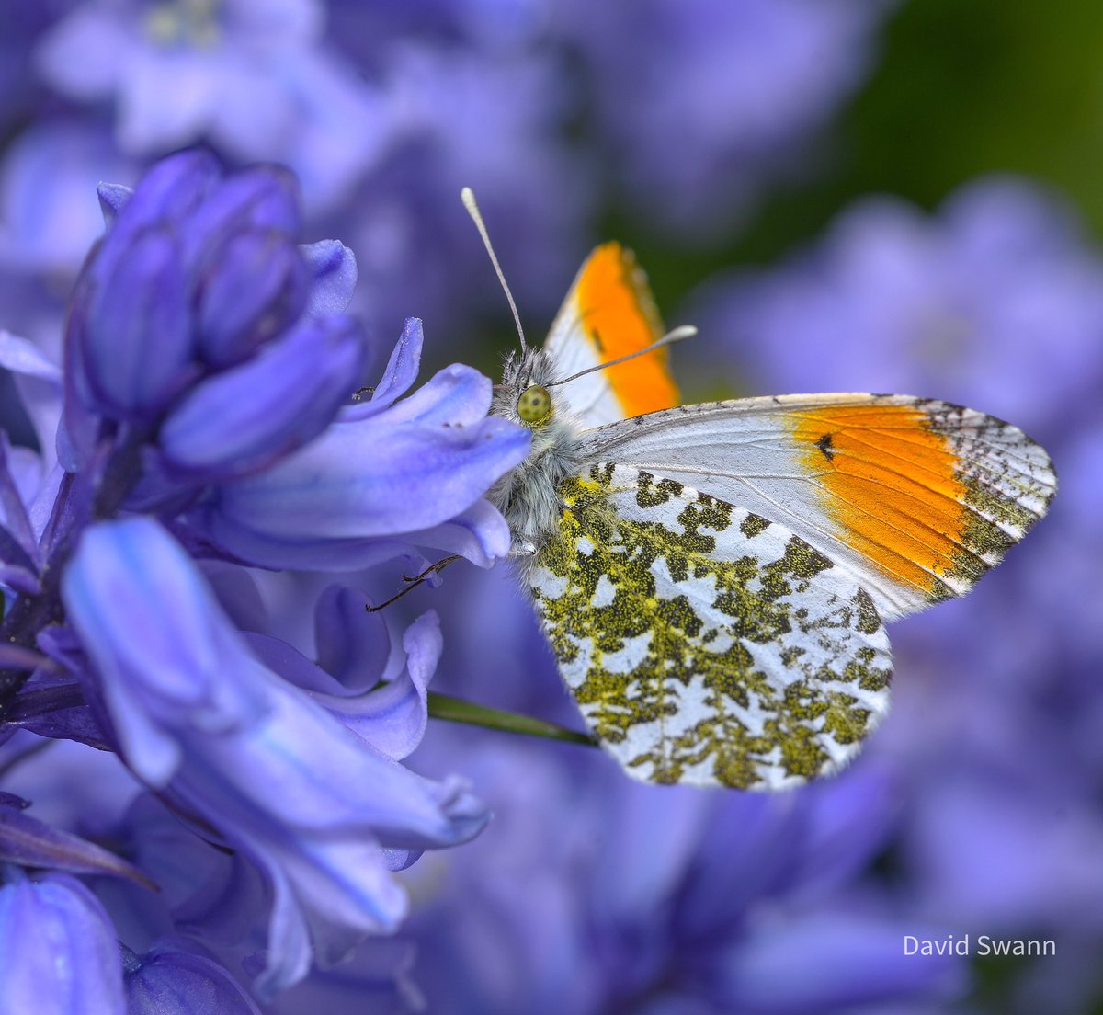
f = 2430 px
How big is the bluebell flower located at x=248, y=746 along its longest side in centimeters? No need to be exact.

2 cm

